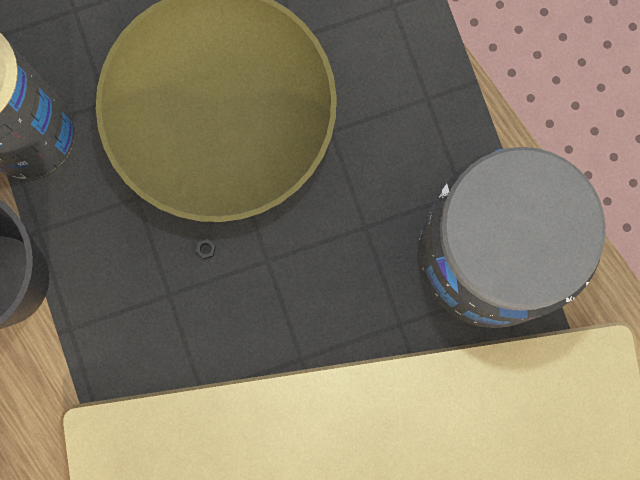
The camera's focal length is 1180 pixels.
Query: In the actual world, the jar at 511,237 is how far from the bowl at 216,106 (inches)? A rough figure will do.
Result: About 8 inches
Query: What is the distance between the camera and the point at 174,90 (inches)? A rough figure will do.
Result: About 26 inches
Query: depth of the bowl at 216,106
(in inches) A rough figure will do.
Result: About 26 inches
